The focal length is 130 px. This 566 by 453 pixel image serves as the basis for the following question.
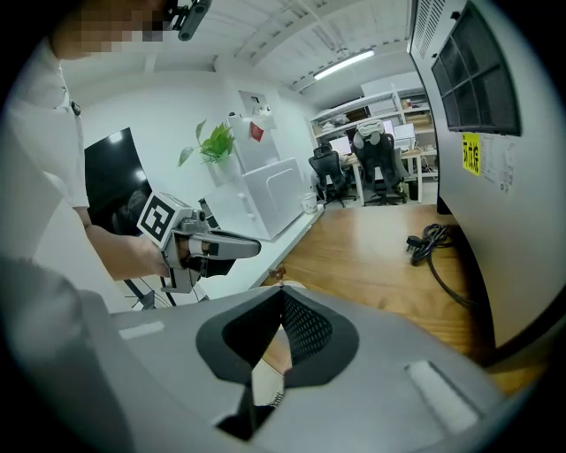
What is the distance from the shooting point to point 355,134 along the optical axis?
1247 mm

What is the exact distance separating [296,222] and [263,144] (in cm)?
93.8

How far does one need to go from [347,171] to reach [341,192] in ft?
1.337

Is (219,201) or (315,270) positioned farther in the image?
(219,201)

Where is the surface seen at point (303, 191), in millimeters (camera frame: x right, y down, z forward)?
(94, -153, 615)

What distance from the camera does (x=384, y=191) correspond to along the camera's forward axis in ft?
4.695

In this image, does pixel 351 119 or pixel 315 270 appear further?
pixel 351 119

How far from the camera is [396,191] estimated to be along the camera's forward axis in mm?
1515

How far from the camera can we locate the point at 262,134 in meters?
1.093

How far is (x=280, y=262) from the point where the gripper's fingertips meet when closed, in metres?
0.311

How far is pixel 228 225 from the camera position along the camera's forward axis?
2.139ft

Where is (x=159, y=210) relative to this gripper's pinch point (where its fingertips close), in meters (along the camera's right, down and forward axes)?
(-0.168, -0.073, 0.042)

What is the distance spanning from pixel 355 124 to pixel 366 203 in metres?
1.707

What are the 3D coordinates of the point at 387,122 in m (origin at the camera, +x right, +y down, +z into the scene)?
(1.640, -1.604, 1.484)

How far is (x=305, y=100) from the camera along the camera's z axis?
256.8cm

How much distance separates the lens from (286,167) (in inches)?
20.83

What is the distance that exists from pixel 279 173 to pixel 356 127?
1.421 metres

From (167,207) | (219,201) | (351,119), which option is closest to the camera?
(167,207)

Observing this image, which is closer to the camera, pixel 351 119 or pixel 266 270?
pixel 266 270

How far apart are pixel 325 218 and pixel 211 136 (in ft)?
1.806

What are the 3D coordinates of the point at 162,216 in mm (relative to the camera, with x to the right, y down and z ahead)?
(-168, -11, 148)

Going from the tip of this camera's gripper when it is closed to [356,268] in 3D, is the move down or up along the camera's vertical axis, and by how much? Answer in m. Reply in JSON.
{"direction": "down", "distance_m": 0.052}

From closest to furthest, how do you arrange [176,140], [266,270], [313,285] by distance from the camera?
[313,285], [266,270], [176,140]

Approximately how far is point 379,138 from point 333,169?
96.6 cm

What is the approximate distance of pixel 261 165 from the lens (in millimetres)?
1117

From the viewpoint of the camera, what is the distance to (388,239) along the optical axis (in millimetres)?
316

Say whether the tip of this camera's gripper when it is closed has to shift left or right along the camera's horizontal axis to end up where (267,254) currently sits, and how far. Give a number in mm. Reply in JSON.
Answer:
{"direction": "left", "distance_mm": 47}
